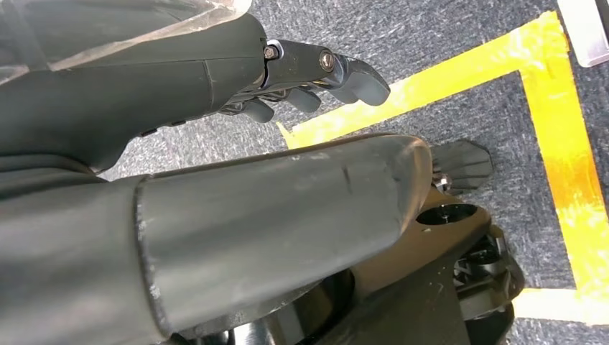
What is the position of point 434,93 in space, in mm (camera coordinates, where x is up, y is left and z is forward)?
(166, -257, 623)

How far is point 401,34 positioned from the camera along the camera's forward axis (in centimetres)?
63.1

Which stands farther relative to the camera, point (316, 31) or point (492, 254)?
point (316, 31)

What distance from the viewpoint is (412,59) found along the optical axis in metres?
0.630

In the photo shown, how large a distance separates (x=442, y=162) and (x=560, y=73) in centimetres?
24.0

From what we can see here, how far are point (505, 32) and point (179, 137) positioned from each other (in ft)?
3.100

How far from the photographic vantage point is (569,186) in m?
0.544

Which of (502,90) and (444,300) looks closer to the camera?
(444,300)

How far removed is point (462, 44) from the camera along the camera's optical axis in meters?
0.578

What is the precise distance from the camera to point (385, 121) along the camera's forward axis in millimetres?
687

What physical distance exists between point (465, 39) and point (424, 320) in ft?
1.867

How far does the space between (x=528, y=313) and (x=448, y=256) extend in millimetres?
601

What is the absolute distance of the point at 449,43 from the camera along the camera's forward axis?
1.936 feet

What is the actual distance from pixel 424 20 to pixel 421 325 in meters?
0.603

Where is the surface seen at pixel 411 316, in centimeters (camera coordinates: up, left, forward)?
(-7.9, -5.8, 17.1)

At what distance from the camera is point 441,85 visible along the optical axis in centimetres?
61.2

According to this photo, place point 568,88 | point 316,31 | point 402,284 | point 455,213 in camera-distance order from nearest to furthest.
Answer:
point 402,284
point 455,213
point 568,88
point 316,31

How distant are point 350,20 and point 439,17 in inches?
7.26

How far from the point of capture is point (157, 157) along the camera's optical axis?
1138 millimetres

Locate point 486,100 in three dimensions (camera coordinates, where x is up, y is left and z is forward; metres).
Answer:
(0.140, -0.338, 0.578)

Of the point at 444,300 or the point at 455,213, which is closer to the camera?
the point at 444,300

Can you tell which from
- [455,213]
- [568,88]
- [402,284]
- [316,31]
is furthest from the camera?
[316,31]

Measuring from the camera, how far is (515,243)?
0.608 metres
